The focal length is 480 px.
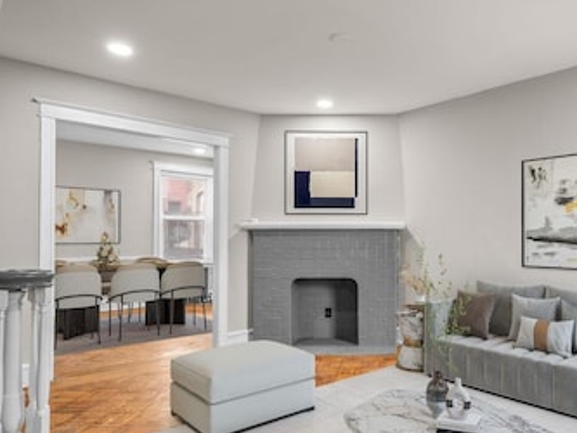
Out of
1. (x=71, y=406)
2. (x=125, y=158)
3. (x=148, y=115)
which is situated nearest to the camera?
(x=71, y=406)

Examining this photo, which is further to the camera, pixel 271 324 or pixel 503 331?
pixel 271 324

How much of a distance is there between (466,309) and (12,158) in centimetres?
404

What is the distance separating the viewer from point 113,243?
872 cm

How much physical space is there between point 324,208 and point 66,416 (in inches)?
124

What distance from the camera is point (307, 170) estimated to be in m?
5.71

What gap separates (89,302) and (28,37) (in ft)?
11.4

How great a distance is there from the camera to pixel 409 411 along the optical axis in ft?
7.91

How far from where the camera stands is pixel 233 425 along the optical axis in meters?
3.11

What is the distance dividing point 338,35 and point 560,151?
218cm

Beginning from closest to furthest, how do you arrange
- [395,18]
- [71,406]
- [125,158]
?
[395,18], [71,406], [125,158]

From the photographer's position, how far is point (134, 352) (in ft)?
18.5

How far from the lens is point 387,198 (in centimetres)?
557

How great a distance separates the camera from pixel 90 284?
6388 mm

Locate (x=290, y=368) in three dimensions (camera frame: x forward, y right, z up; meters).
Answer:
(3.37, 0.04, -1.07)

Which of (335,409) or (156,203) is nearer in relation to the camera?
(335,409)

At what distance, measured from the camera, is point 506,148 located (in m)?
4.37

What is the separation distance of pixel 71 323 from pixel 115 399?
285cm

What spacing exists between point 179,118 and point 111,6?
2.00 m

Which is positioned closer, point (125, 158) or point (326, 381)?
point (326, 381)

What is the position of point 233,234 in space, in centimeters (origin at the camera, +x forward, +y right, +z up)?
(560, -56, -22)

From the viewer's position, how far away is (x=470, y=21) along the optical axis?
3127 mm

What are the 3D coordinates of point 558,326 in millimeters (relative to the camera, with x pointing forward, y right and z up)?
(3286, 2060, -842)
